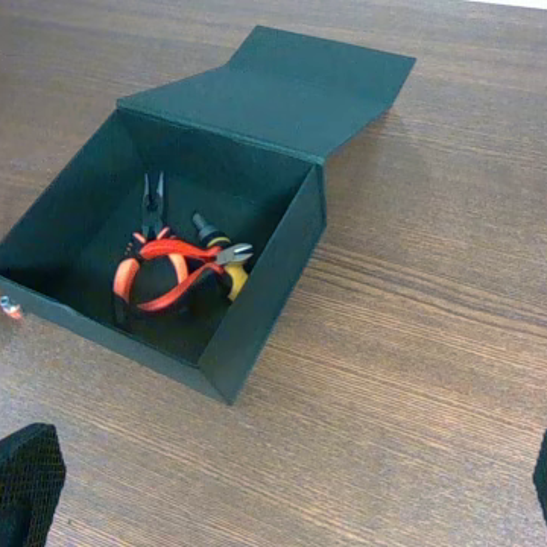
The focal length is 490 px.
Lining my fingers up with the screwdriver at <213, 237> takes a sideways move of 7.5 cm to the left.
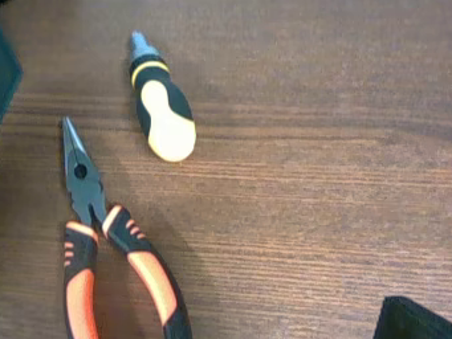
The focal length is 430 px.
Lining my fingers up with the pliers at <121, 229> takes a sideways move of 2.4 cm to the left.
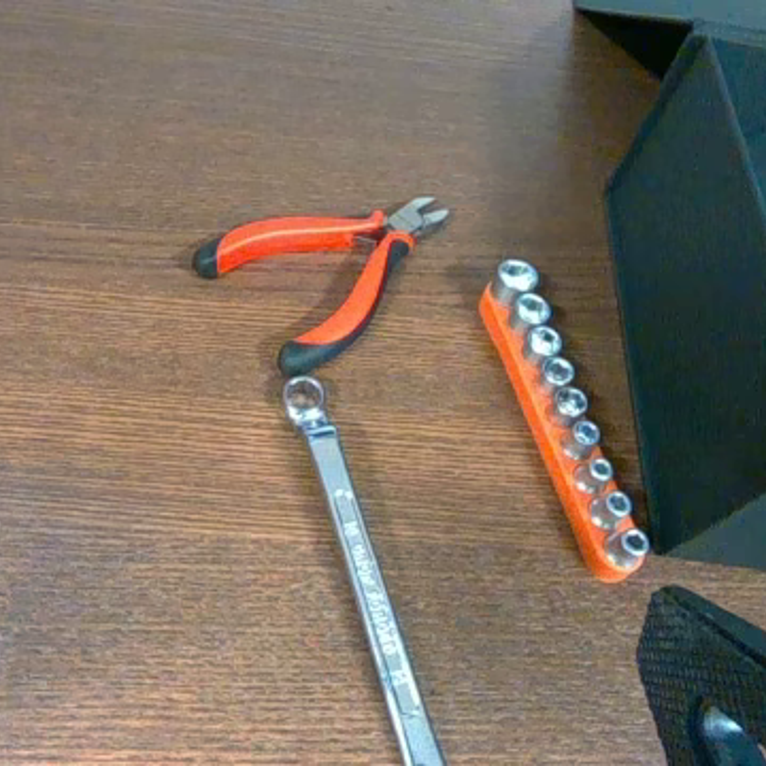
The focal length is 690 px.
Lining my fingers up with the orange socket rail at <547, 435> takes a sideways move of 8.0 cm to the right.
